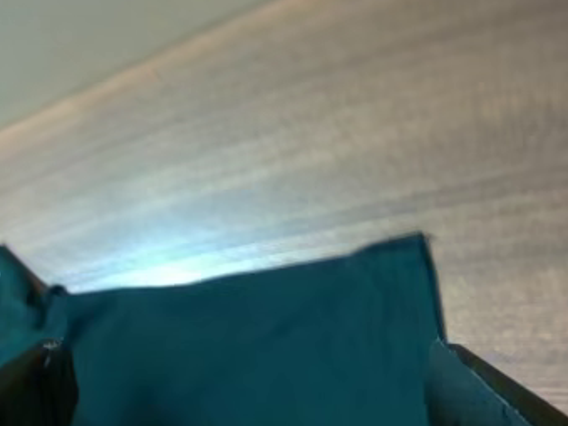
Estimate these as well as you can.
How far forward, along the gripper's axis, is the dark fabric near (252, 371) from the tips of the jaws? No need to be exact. About 23 centimetres along the axis.
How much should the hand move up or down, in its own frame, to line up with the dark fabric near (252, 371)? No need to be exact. Go 23 centimetres down.
